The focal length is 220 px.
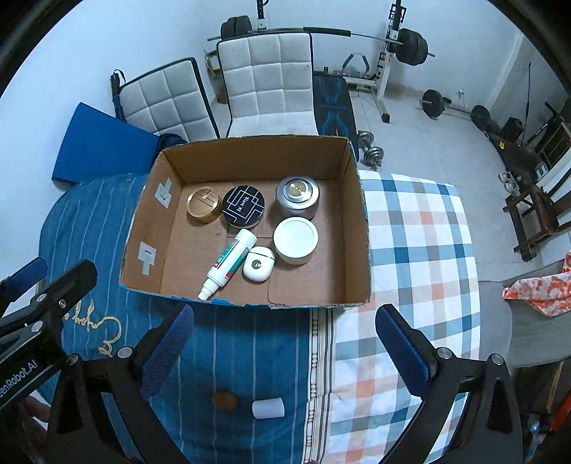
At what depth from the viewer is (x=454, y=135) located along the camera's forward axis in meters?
1.406

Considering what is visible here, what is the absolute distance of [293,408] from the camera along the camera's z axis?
11.51 inches

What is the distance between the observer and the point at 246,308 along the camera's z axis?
1.170 ft

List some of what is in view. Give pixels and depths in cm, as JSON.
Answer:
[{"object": "white earbud case", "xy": [259, 263], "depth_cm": 36.5}, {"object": "black tin", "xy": [243, 206], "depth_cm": 40.1}, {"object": "checked cover", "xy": [410, 250], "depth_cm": 37.5}, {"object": "white jar", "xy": [295, 240], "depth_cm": 35.5}, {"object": "gold tin", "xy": [203, 204], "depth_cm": 40.2}, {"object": "silver puck light", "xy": [297, 195], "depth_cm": 36.6}]

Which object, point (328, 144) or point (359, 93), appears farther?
point (359, 93)

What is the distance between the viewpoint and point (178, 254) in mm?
398

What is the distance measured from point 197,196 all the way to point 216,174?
6.3 centimetres

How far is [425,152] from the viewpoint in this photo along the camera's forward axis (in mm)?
1339

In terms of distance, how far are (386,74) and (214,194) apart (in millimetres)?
1720

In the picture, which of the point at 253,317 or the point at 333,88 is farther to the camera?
the point at 333,88

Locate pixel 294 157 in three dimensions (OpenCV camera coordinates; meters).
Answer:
(0.016, -0.148, 0.390)

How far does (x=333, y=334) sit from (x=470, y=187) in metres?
1.709

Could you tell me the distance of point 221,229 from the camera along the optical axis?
1.365 ft

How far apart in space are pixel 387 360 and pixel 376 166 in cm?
123.6

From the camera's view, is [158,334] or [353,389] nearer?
[158,334]

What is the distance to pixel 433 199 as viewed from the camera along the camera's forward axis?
40.9 centimetres

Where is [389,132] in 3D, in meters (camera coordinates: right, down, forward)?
(0.781, -0.792, 1.404)

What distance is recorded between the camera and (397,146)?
1.362 meters
